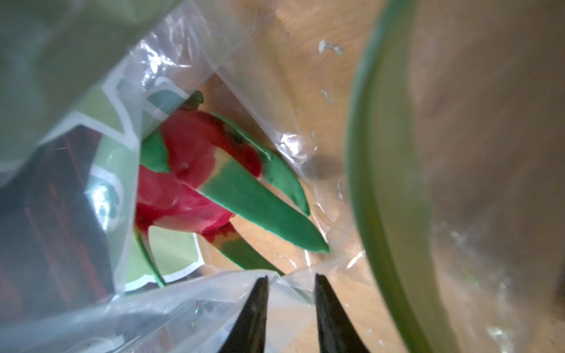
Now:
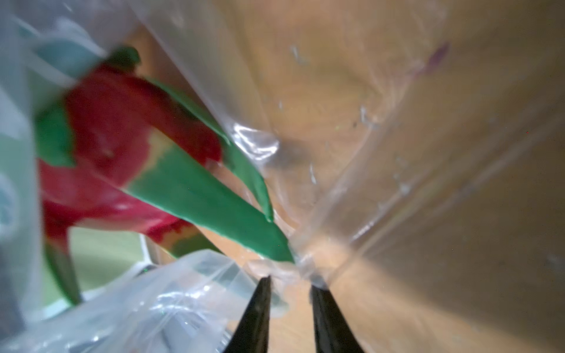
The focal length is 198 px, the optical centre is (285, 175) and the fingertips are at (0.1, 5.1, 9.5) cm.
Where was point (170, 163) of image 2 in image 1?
[229, 172]
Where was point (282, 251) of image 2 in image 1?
[317, 244]
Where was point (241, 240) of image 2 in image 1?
[282, 235]
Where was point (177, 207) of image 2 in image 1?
[234, 205]
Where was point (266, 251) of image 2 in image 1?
[302, 246]
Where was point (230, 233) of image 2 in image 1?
[273, 228]
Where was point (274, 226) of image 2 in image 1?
[310, 223]
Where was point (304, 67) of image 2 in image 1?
[332, 105]
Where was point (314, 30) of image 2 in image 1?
[340, 79]
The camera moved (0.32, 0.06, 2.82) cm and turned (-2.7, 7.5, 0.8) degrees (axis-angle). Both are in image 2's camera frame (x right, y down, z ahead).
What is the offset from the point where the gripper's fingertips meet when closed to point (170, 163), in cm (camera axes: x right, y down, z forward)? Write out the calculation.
Match in image 1: (229, 172)
Lens distortion: small
With the camera's turn undone = (229, 172) rotated by (2.7, -7.5, -0.8) degrees = (200, 163)
Parallax in x = 200 - 170 = 30 px
Pixels from centre = 200 - 285 = -85 px
Depth = (focal length * move right - pixels from centre * move ahead) / parallax = (198 * 0.32 - (-85) * 2.82) / 30 = (63.36 - (-239.7)) / 30 = 303.06 / 30 = 10.1 cm
Right of the camera = (x - centre x) * depth / focal length = (170 - 285) * 10.1 / 198 = -5.9 cm
Down from the camera = (y - centre y) * depth / focal length = (163 - 175) * 10.1 / 198 = -0.6 cm
Offset = (right, down, depth) - fingertips = (-5.9, -0.6, 10.1) - (0.1, 5.1, 9.5) = (-6.0, -5.7, 0.6) cm
Would the fingertips close on that exact spot? no
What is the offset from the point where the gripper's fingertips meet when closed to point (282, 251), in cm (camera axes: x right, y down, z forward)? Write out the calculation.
Match in image 1: (317, 244)
Lens distortion: small, but non-square pixels can throw off triangulation
Estimated depth ≈ 11.4 cm
Right of the camera ≈ -0.2 cm
Down from the camera ≈ 4.1 cm
Offset = (right, down, depth) - fingertips = (-0.2, 4.1, 11.4) - (0.1, 5.1, 9.5) = (-0.3, -1.0, 1.9) cm
Would the fingertips close on that exact spot? no
